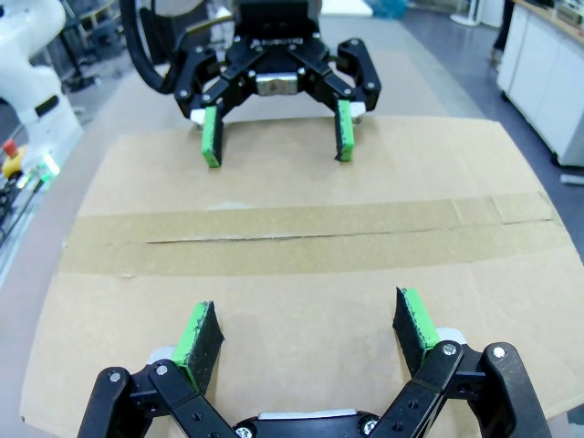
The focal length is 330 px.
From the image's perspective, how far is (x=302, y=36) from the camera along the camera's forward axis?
0.243 m

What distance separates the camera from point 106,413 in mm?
77

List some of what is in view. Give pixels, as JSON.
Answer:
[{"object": "box", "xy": [301, 274]}]
